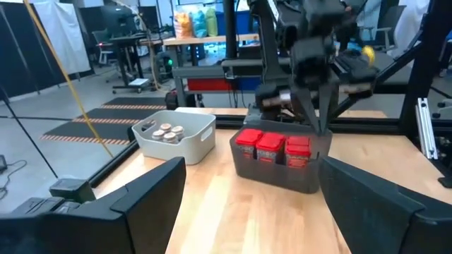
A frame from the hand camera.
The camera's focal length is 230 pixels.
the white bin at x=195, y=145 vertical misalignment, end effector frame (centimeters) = down: 16.4
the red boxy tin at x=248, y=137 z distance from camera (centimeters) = 48.4
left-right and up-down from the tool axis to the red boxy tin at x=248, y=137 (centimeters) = right: 3.3, down: 12.7
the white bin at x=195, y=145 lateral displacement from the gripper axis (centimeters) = left: 8.8
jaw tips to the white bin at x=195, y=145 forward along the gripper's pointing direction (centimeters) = 39.5
